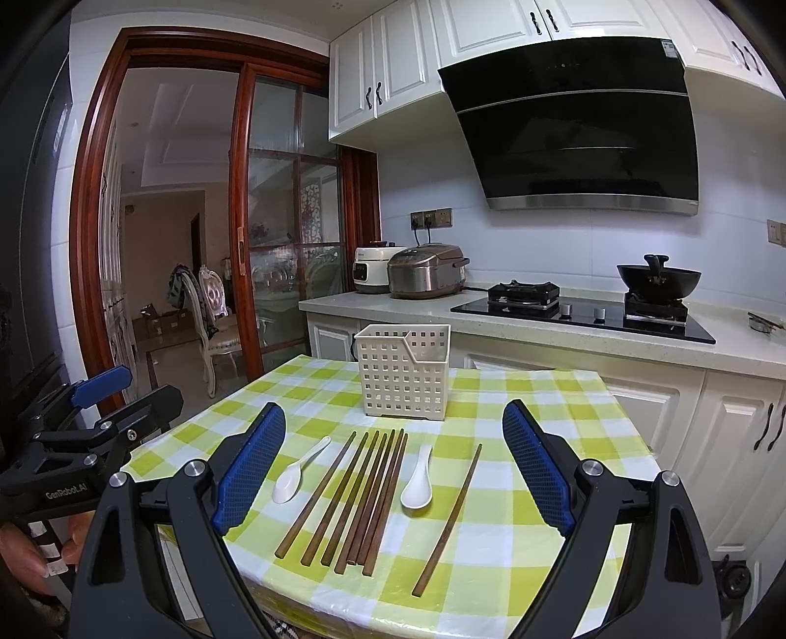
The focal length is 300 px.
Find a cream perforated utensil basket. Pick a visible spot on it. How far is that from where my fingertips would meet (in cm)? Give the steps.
Where the fingertips would meet: pixel (397, 409), depth ≈ 12.9 cm
Cream perforated utensil basket: pixel (402, 360), depth ≈ 47.2 cm
Ahead = object depth - fingertip depth = 47.2 - 12.9 = 34.3 cm
Right of the fingertips ≈ 1.0 cm
Down from the fingertips ≈ 1.8 cm
Distance = sqrt(ahead^2 + right^2 + down^2) = sqrt(34.3^2 + 1.0^2 + 1.8^2) = 34.4 cm
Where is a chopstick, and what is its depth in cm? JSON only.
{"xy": [288, 540], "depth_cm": 24.4}
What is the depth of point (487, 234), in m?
1.304
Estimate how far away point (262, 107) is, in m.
1.163
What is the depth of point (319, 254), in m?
1.625
